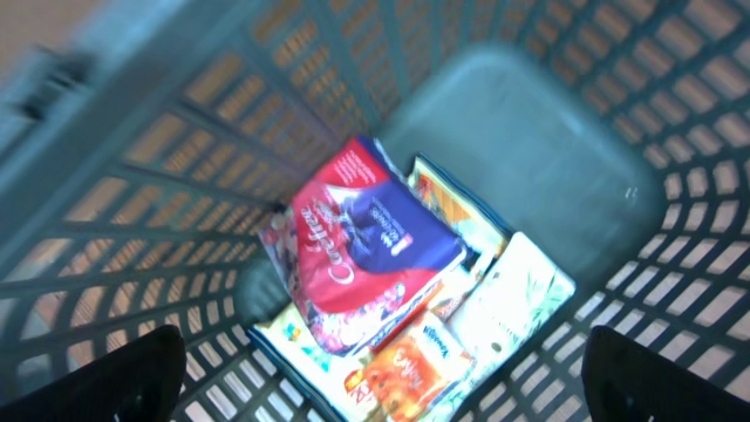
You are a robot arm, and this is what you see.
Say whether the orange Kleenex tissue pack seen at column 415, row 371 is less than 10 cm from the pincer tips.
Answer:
no
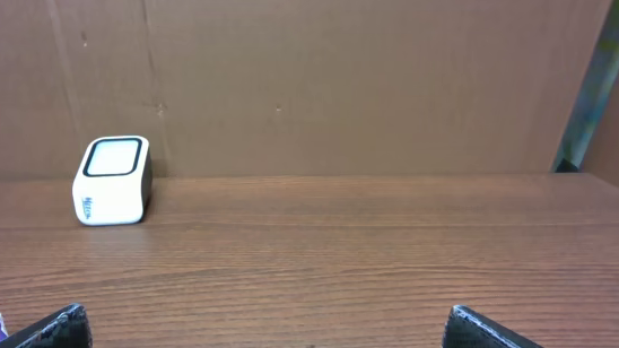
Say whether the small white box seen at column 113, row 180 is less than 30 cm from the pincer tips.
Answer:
no
